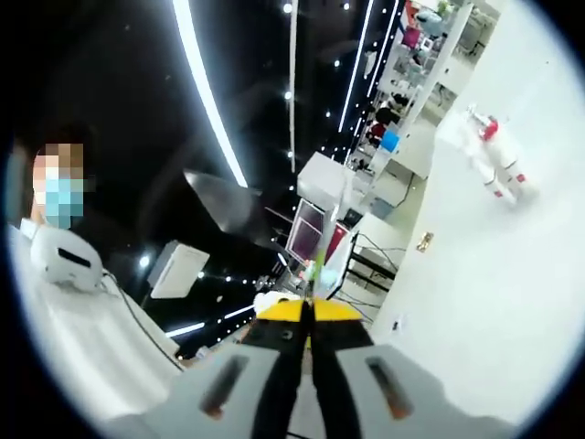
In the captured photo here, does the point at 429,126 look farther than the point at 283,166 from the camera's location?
No

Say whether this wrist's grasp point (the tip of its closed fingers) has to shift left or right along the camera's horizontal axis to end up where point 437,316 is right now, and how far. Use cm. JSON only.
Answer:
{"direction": "right", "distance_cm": 23.1}

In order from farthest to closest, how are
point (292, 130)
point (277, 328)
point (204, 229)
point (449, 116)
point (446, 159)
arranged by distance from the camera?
point (292, 130), point (204, 229), point (449, 116), point (446, 159), point (277, 328)

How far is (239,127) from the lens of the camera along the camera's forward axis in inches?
97.91

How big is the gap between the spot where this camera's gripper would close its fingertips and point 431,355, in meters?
0.273

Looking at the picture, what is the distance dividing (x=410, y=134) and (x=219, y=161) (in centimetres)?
275.3

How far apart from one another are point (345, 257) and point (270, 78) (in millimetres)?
2841

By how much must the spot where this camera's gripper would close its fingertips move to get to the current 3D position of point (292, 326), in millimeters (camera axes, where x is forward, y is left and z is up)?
(-55, 17, 6)

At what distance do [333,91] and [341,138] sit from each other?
1.571 metres

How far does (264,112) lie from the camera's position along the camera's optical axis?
107.03 inches

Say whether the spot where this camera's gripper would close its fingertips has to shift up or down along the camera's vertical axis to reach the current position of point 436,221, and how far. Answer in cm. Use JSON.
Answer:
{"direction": "up", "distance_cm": 3.3}

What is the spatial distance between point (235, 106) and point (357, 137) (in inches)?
159.36

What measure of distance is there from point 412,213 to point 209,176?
2.938 metres

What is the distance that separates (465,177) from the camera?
0.380 metres

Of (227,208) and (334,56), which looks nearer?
(227,208)

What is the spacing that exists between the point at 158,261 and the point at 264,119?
8.854ft

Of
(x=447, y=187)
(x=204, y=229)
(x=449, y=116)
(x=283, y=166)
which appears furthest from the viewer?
(x=283, y=166)

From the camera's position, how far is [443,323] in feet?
0.739

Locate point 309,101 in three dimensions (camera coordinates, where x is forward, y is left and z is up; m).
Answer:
(3.527, -0.073, 2.348)

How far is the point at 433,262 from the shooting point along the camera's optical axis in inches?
14.96

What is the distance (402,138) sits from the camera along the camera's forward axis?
8.159 ft

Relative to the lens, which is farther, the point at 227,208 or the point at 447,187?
the point at 227,208

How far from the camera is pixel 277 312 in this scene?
85 mm

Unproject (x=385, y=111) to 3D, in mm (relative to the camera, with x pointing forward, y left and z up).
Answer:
(4060, -2013, 2614)

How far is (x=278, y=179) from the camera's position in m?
4.386

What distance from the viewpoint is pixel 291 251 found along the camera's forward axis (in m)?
0.966

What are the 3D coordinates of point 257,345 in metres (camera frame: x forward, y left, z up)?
(0.059, 0.019, -0.050)
